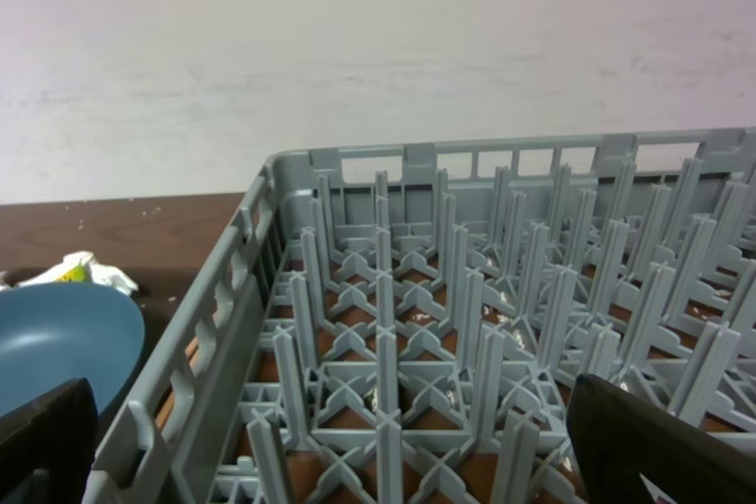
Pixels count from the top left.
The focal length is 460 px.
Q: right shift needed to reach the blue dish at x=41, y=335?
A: no
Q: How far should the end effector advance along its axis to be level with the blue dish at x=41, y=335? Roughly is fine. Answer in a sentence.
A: For the fingertips to be even with the blue dish at x=41, y=335, the arm must advance 23 centimeters.
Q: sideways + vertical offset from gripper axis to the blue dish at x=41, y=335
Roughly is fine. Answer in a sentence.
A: The sideways and vertical offset from the gripper's axis to the blue dish at x=41, y=335 is 24 centimeters to the left and 14 centimeters down.
